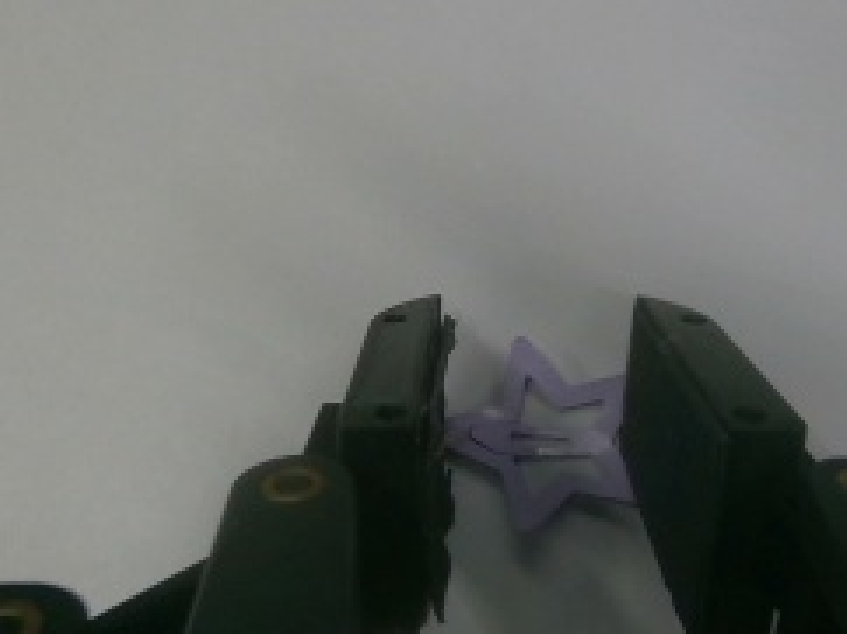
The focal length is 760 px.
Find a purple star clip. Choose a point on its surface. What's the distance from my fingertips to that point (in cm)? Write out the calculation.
Where the fingertips would meet: pixel (521, 369), depth ≈ 11.2 cm
Purple star clip: pixel (537, 432), depth ≈ 10.5 cm
Ahead = object depth - fingertip depth = 10.5 - 11.2 = -0.7 cm
Right of the fingertips ≈ 0.2 cm
Down from the fingertips ≈ 0.8 cm
Straight-line distance = √(ahead² + right² + down²) = √((-0.7)² + 0.2² + 0.8²) = 1.1 cm
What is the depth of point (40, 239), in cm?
12.6
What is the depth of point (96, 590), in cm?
10.1
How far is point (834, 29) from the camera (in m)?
0.148
